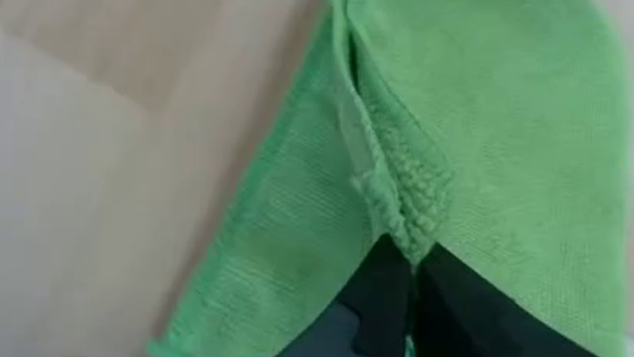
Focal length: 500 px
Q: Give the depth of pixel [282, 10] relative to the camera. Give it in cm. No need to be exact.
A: around 17 cm
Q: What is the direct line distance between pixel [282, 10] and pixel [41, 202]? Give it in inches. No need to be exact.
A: around 4 in
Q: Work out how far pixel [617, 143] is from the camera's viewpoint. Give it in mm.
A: around 219 mm
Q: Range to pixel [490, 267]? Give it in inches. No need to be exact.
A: around 7 in
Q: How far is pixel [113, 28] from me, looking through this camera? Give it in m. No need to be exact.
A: around 0.14 m
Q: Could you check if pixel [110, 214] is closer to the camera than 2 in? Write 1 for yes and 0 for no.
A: 0
